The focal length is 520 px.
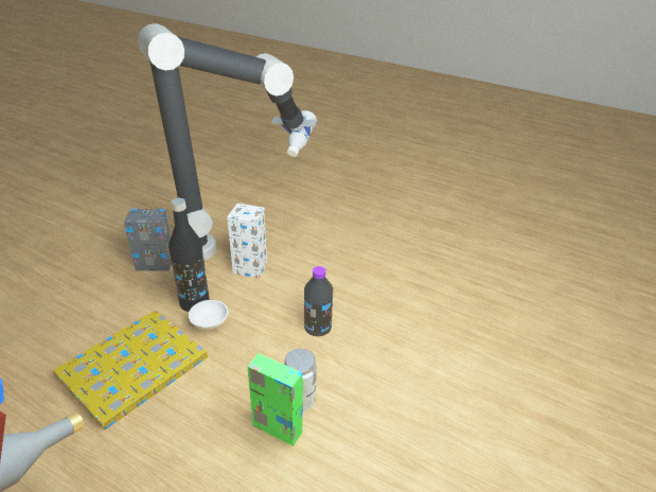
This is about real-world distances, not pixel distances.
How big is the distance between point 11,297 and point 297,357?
2.660ft

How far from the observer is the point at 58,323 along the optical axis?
1.271 m

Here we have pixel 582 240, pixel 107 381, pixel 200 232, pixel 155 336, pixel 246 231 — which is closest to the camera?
pixel 107 381

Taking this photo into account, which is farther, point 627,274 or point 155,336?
point 627,274

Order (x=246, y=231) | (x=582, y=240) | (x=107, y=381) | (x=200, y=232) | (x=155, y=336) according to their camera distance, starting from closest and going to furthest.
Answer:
(x=107, y=381)
(x=155, y=336)
(x=246, y=231)
(x=200, y=232)
(x=582, y=240)

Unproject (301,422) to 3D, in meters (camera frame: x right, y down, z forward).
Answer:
(-0.052, 0.344, 1.024)

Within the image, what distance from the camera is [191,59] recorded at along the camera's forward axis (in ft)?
3.871

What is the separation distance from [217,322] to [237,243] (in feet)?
0.711

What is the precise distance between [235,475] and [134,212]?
735 millimetres

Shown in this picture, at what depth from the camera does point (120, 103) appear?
239.3cm

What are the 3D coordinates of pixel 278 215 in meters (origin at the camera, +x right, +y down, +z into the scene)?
(-0.160, -0.097, 1.680)

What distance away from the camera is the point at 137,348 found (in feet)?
3.892

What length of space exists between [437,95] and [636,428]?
6.157 ft

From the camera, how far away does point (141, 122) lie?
223.1 cm

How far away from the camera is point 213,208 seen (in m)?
1.705

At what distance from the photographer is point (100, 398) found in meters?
1.076

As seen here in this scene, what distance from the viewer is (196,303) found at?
130.4 cm

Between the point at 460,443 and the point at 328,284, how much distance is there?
1.411 feet

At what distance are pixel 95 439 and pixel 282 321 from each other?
0.475 metres

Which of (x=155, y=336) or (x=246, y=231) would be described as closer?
(x=155, y=336)

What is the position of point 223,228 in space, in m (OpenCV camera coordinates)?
(-0.323, -0.054, 1.614)

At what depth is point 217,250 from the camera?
4.997 feet

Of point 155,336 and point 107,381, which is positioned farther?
point 155,336
